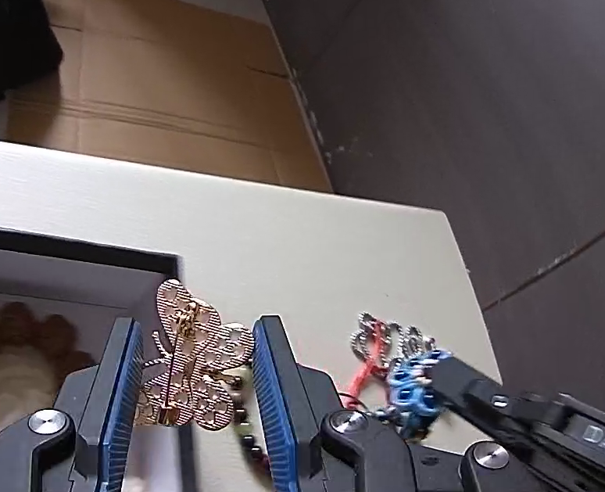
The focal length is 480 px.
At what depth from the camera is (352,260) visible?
0.325m

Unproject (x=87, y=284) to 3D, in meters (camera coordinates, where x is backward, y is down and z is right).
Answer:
(-0.181, 0.017, -0.086)

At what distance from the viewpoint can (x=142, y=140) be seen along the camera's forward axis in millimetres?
829

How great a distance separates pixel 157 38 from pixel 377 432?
1.099 metres

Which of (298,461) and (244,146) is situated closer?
(298,461)

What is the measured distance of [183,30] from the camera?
3.483 feet

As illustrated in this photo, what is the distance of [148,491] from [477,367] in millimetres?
265

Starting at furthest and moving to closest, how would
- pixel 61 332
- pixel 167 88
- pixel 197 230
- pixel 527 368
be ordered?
pixel 167 88
pixel 527 368
pixel 197 230
pixel 61 332

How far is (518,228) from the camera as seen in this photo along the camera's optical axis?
2.294ft

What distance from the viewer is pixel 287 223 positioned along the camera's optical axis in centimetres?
30.7

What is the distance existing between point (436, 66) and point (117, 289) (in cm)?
80.6

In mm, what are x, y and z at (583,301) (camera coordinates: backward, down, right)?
(-601, 85, 407)

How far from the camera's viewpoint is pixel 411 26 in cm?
88.2

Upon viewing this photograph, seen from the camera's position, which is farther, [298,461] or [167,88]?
[167,88]

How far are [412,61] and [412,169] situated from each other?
213mm

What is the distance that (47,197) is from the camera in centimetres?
21.8

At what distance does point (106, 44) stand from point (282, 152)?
450 mm

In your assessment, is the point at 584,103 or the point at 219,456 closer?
the point at 219,456

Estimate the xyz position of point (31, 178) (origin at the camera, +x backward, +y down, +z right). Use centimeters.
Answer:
(-21.6, -3.3, -13.7)

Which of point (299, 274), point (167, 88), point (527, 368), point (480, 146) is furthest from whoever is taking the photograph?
point (167, 88)

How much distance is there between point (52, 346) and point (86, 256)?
4.4 cm

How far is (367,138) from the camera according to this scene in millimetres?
981

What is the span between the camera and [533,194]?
2.225 ft
